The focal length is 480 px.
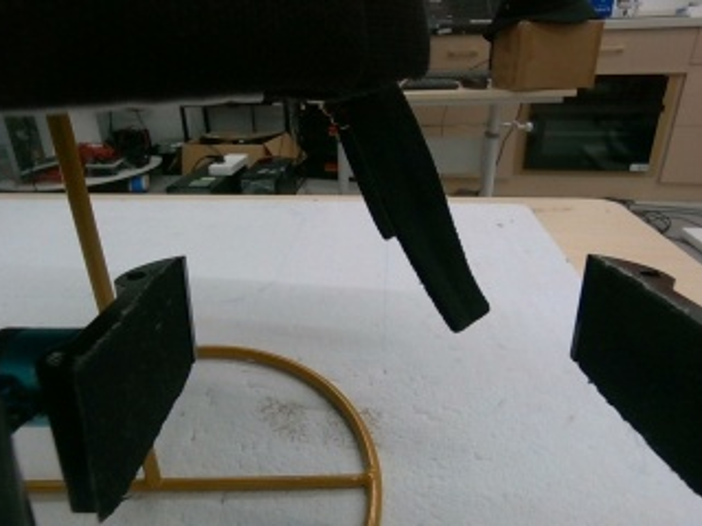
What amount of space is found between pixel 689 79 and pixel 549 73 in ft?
4.59

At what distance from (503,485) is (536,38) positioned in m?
1.45

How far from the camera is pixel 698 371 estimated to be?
7.3 cm

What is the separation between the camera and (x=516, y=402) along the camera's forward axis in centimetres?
20.3

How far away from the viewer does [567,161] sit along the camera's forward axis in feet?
8.44

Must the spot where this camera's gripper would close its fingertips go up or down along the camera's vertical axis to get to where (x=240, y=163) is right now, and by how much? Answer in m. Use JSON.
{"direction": "up", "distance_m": 0.393}

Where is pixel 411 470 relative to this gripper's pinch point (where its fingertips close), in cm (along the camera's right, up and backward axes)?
(1.7, -6.8, -5.9)

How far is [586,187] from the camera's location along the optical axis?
2.58m

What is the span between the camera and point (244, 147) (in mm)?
2601

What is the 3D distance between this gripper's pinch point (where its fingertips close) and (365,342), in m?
0.14

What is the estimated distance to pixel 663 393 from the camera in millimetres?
80

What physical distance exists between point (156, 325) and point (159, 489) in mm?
110

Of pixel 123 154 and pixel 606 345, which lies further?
pixel 123 154

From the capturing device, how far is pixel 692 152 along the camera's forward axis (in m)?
2.42

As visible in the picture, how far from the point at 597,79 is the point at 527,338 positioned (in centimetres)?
260.7

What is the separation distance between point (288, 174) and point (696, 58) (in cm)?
197.0

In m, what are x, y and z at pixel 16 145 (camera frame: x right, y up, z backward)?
(-1.881, 0.660, -2.588)

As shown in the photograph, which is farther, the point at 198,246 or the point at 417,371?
the point at 198,246

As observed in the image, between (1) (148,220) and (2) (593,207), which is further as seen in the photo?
(2) (593,207)

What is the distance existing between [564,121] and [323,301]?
8.511 feet

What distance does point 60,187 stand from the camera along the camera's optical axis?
8.569 feet

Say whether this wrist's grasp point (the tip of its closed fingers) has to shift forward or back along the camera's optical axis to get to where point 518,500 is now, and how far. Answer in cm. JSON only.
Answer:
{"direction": "forward", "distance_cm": 4.7}

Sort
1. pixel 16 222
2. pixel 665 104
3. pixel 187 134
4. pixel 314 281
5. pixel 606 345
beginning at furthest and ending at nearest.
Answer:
pixel 187 134, pixel 665 104, pixel 16 222, pixel 314 281, pixel 606 345

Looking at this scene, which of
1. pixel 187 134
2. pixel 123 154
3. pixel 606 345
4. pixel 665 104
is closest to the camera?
pixel 606 345

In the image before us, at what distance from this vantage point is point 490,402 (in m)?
0.20

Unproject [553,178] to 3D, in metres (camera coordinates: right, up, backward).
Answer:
(1.086, 0.454, -2.593)

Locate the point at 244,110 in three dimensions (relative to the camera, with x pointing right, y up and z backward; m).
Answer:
(-0.732, 1.047, -3.239)
